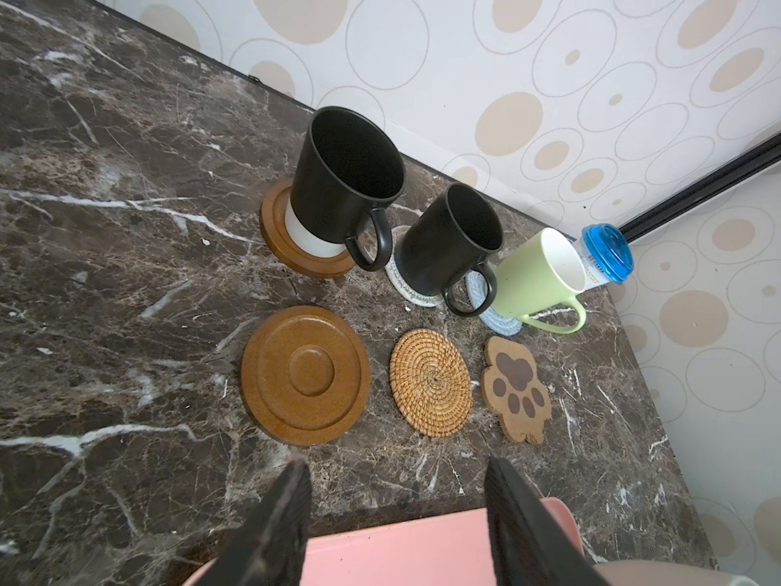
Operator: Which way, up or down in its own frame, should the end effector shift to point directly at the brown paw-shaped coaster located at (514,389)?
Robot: Down.
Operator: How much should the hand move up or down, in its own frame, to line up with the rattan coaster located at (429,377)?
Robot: 5.5 inches down.
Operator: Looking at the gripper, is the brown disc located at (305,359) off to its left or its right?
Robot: Left.
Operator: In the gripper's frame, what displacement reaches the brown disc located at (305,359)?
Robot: 3.0 inches left, 3.3 inches down, 6.6 inches forward.
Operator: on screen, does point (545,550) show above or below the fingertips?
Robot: Below.
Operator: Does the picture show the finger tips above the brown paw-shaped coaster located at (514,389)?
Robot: No.
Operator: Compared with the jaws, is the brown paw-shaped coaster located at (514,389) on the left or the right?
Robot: Right.
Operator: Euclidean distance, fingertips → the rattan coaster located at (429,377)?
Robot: About 10.1 inches.
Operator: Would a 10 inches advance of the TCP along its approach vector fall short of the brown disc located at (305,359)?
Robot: No.
